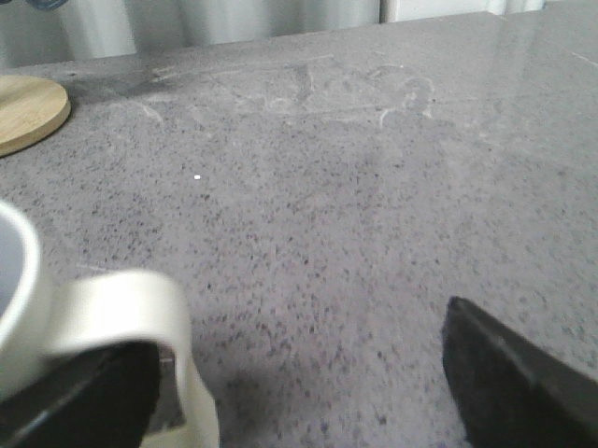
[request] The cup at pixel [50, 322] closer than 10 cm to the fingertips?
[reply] Yes.
